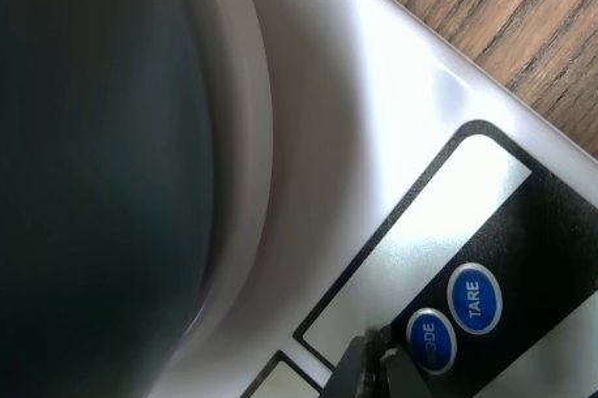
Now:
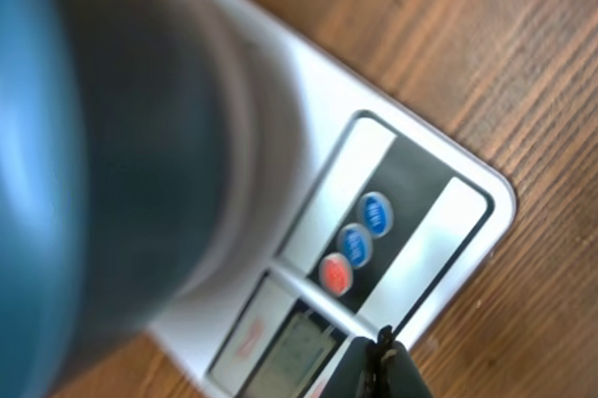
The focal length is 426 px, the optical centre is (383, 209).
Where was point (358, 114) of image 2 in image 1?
[469, 127]
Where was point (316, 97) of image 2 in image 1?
[389, 89]
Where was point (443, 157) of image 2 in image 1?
out of view
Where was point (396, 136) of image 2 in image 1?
[531, 172]
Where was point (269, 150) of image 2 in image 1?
[299, 171]
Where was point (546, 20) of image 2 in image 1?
out of view
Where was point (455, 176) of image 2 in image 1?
out of view
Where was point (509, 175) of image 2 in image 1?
out of view
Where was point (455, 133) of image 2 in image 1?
out of view
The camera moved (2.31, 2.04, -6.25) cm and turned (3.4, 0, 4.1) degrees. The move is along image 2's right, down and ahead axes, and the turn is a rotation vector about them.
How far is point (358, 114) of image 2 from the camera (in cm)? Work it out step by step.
Match in image 1: (469, 127)
Lens distortion: small
With the camera's turn undone = (469, 127) rotated by (-3.4, 0, -4.1) degrees = (463, 147)
Parallax in x = 463 − 358 = 105 px
Pixels from centre = 463 − 383 = 80 px
Depth = (focal length × move right − pixels from centre × move ahead) ÷ parallax = (426 × 2.31 − 80 × (-6.25)) ÷ 105 = (984.06 − (-500)) ÷ 105 = 1484.06 ÷ 105 = 14.1 cm
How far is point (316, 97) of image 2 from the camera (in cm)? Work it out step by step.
Match in image 1: (389, 89)
Lens distortion: small
With the camera's turn undone = (389, 89) rotated by (-3.4, 0, -4.1) degrees = (381, 116)
Parallax in x = 381 − 316 = 65 px
Pixels from centre = 381 − 383 = -2 px
Depth = (focal length × move right − pixels from centre × move ahead) ÷ parallax = (426 × 2.31 − (-2) × (-6.25)) ÷ 65 = (984.06 − 12.5) ÷ 65 = 971.56 ÷ 65 = 14.9 cm
